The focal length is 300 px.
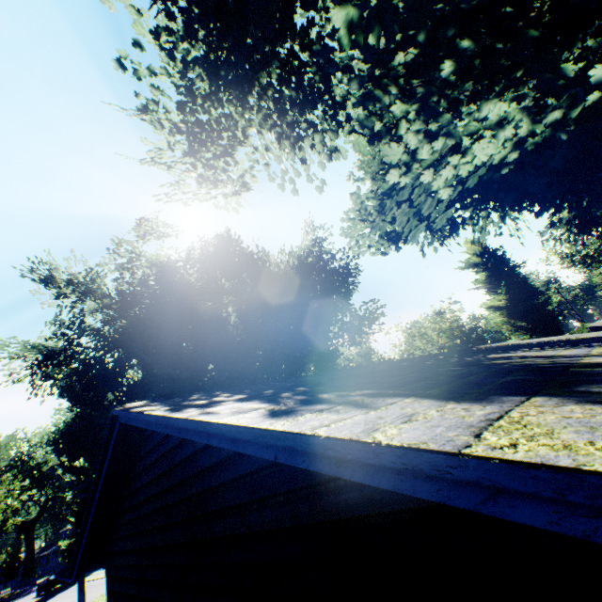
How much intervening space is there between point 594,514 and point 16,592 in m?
95.1

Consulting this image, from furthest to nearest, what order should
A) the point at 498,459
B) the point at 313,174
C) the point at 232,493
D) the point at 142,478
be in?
the point at 313,174 → the point at 142,478 → the point at 232,493 → the point at 498,459

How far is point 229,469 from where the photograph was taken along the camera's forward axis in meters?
3.19

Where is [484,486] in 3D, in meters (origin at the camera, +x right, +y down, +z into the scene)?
(0.60, 0.61, 0.99)

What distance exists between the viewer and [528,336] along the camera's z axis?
3191 cm

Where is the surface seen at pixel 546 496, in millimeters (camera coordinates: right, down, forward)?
(658, 522, 805)

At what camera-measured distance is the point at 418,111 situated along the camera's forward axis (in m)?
5.08

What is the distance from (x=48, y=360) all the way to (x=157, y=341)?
5.67m

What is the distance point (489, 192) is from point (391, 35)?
8.39 metres

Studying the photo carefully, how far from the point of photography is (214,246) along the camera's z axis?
916 inches

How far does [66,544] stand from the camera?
4456 centimetres

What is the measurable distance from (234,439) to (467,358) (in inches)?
215

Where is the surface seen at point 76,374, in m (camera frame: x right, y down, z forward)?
(-13.09, 4.31, 17.56)

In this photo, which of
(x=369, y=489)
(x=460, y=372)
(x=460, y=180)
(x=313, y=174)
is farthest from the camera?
(x=313, y=174)

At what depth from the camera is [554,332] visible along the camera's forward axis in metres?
31.1

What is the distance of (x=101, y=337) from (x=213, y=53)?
17487 mm

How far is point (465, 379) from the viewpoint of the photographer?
2809mm

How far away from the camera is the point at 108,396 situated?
20609 mm

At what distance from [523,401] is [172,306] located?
21081 mm

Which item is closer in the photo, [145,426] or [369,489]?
[369,489]

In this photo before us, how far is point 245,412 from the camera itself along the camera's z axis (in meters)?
2.45

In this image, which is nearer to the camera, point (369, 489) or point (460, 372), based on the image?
point (369, 489)

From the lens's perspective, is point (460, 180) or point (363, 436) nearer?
point (363, 436)
